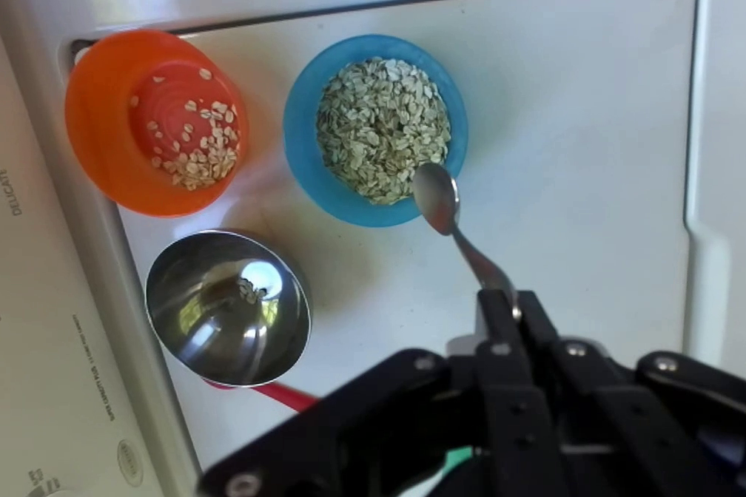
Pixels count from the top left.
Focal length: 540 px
**Question:** Give your best guess for how wide the silver bowl at (x=225, y=291) is. Give it in mm.
**Answer:** approximately 119 mm

**Question:** Which has the larger depth value, the blue bowl at (x=330, y=193) or the silver spoon?
**Answer:** the blue bowl

**Question:** What's the depth of the silver bowl at (x=225, y=291) in this frame? Give it in mm.
**Answer:** approximately 412 mm

